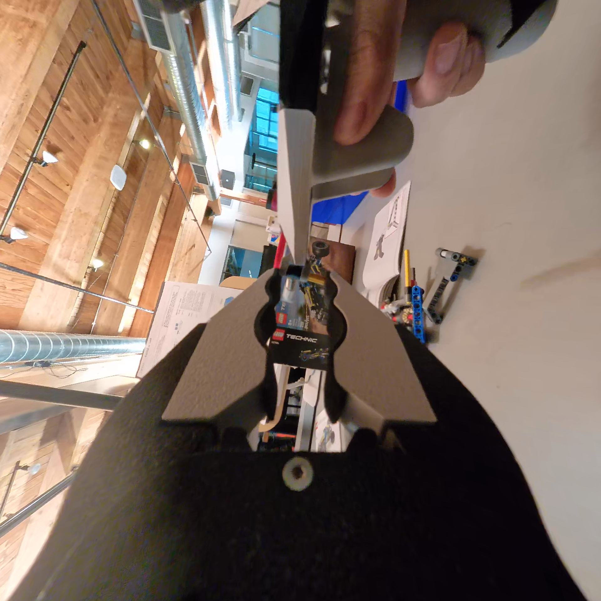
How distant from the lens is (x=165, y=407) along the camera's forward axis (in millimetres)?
66

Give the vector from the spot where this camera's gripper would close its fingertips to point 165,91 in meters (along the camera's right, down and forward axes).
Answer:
(-2.362, -3.626, 4.247)

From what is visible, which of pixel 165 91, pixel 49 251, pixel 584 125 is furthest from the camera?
pixel 165 91

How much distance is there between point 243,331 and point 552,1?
0.19 m

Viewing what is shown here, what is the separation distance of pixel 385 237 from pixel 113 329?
4.85m

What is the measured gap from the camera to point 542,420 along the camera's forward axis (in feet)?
0.46

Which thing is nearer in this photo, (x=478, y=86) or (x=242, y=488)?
(x=242, y=488)

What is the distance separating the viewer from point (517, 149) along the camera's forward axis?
0.621ft

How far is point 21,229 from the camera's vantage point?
8.555 ft

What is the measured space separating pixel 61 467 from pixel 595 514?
557.2cm

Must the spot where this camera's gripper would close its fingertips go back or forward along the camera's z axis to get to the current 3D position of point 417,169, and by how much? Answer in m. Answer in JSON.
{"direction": "forward", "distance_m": 0.183}

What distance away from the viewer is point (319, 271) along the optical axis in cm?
49.6

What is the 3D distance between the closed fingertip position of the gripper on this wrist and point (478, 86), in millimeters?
277

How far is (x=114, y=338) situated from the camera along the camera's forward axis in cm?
332.7

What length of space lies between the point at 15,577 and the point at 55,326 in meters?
3.59

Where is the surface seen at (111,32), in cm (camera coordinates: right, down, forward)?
(-236.5, -335.8, 316.2)

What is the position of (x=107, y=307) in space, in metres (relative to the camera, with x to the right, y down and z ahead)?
(-3.095, 0.108, 4.050)

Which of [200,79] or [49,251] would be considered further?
[200,79]

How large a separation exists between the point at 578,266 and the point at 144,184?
566.0 centimetres

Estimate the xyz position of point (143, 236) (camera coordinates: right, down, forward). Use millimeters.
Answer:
(-2721, -1112, 4379)

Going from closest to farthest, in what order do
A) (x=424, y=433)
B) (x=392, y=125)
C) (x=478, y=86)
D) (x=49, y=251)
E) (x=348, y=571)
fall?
(x=348, y=571) → (x=424, y=433) → (x=392, y=125) → (x=478, y=86) → (x=49, y=251)

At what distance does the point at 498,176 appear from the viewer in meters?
0.20

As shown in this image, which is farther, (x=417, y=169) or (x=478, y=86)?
(x=417, y=169)

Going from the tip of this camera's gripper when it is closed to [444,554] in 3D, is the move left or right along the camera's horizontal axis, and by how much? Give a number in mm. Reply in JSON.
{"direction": "right", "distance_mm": 23}

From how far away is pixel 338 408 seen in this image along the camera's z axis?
0.239 ft

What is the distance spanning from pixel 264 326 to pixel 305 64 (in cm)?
10.0

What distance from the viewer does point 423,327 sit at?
255 millimetres
